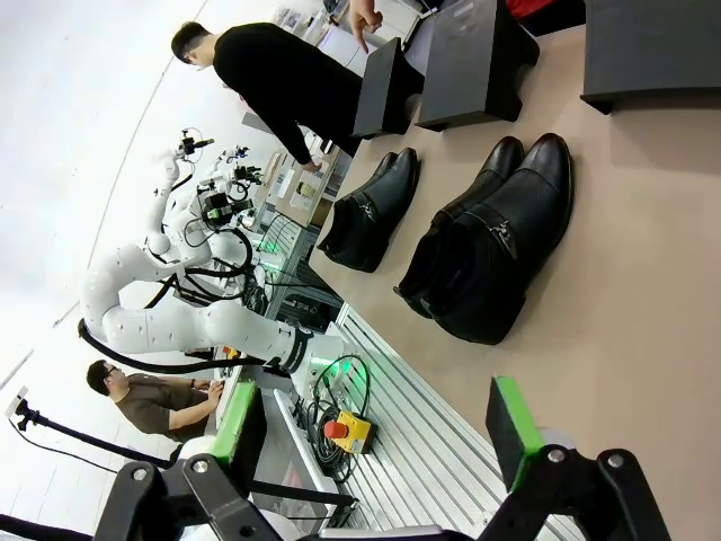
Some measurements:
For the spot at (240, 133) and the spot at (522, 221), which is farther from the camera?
spot at (240, 133)
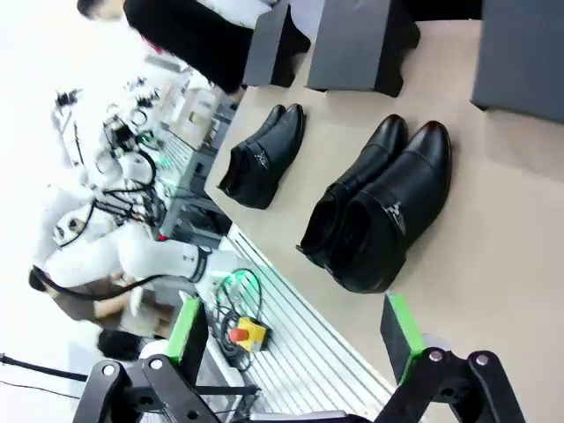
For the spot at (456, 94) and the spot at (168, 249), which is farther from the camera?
spot at (168, 249)
